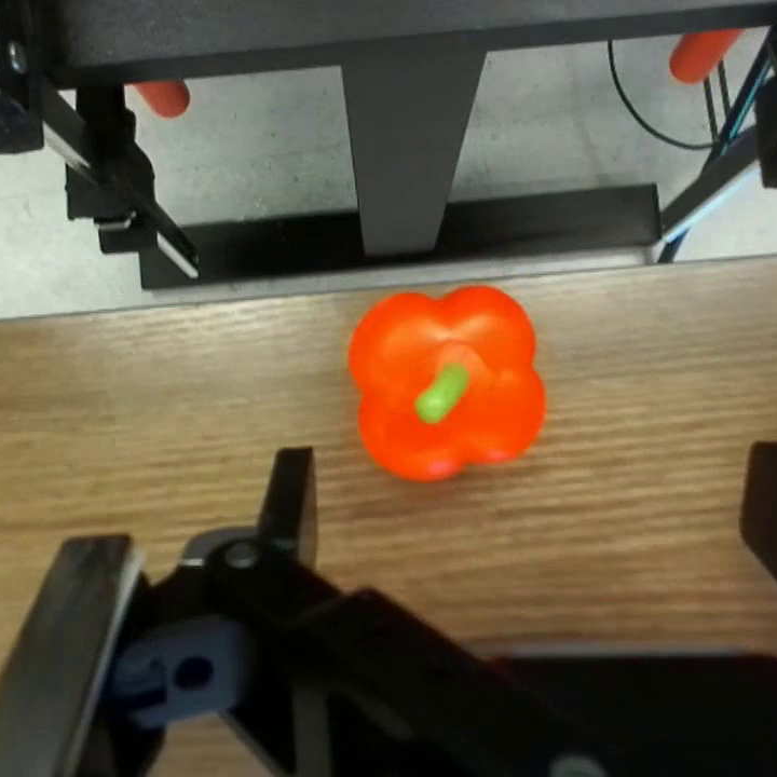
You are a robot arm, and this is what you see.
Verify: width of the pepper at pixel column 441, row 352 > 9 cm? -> Nope
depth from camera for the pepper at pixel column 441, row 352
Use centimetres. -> 21.2 cm
